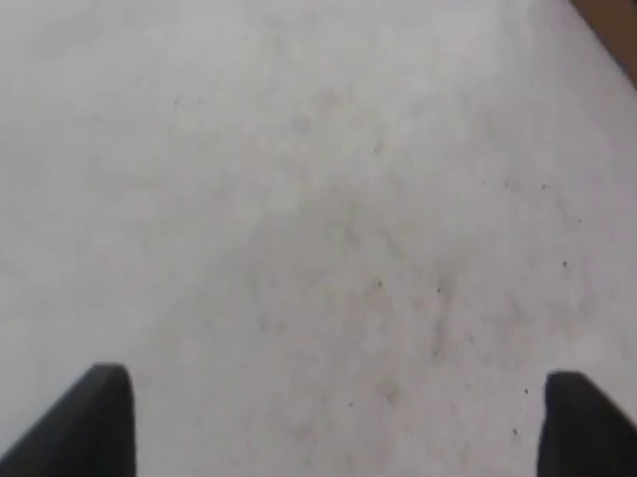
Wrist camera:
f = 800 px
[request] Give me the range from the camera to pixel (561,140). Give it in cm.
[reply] 32.8 centimetres.
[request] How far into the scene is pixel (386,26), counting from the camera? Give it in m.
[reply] 0.344 metres.
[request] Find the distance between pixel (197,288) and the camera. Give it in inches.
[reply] 12.5 inches.
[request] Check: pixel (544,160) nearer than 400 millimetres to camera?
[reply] Yes.
